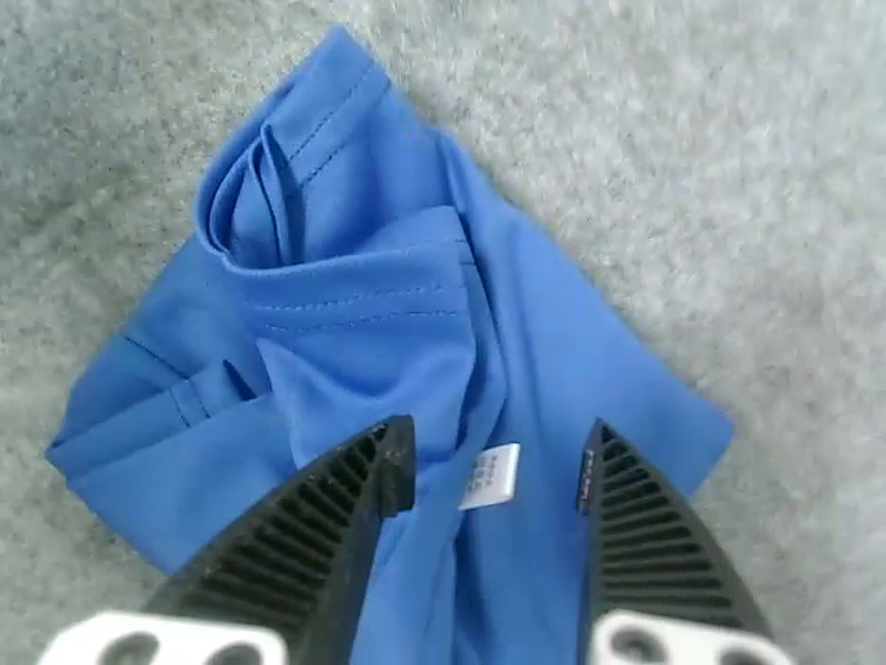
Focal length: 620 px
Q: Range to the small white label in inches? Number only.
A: 7
